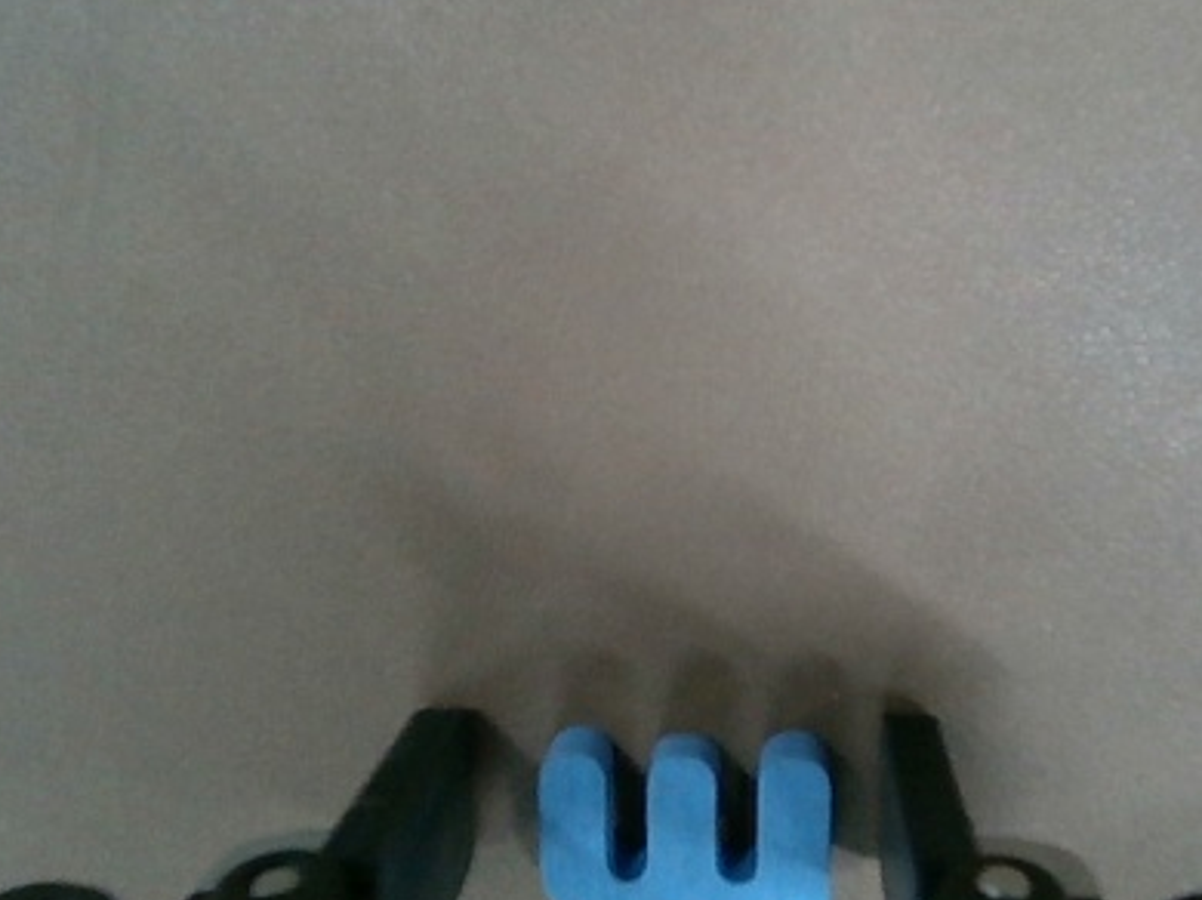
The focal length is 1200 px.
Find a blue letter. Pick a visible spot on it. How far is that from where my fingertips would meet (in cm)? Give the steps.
Where the fingertips would meet: pixel (674, 816), depth ≈ 16.4 cm
Blue letter: pixel (682, 836), depth ≈ 14.6 cm
Forward = object depth − fingertip depth = 14.6 − 16.4 = -1.8 cm
Right of the fingertips ≈ 0.2 cm
Down from the fingertips ≈ -0.4 cm
Total distance = √(forward² + right² + down²) = √((-1.8)² + 0.2² + (-0.4)²) = 1.9 cm
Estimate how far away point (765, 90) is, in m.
0.139
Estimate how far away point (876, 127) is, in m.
0.140
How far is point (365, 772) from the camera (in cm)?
15.3
